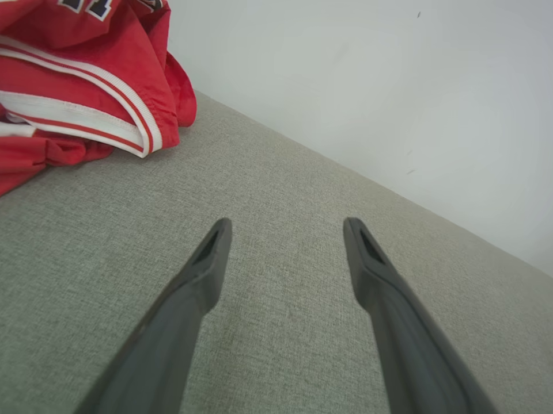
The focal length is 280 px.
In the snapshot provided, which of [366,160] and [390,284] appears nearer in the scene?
[390,284]

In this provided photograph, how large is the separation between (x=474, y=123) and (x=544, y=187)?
9.16 inches

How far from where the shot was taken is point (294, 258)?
8.79 inches

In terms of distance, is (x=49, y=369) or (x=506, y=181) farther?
(x=506, y=181)

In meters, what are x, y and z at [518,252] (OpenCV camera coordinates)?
(0.590, 0.111, 0.664)

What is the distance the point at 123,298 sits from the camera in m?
0.16

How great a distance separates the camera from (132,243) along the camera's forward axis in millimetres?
178

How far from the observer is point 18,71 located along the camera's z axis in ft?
0.52

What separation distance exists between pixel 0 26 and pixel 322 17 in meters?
0.43

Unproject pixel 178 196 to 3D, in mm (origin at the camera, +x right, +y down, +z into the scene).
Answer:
(-75, -8, 218)

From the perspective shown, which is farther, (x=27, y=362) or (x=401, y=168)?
(x=401, y=168)

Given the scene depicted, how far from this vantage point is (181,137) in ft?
0.90

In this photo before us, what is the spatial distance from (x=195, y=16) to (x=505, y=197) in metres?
0.71

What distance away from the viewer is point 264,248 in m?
0.22

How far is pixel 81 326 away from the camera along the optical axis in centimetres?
14.1

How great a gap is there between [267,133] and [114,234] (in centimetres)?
25.0

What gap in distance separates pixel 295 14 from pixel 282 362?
19.27 inches

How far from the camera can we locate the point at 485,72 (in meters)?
0.46

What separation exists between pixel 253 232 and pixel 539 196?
26.89 inches

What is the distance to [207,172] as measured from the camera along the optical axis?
25.1cm

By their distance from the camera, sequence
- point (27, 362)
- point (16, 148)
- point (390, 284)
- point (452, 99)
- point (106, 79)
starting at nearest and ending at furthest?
point (390, 284), point (27, 362), point (16, 148), point (106, 79), point (452, 99)

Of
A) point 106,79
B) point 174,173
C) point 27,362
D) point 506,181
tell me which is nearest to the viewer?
point 27,362

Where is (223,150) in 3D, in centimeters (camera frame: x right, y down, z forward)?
(-5.4, -5.7, 28.7)
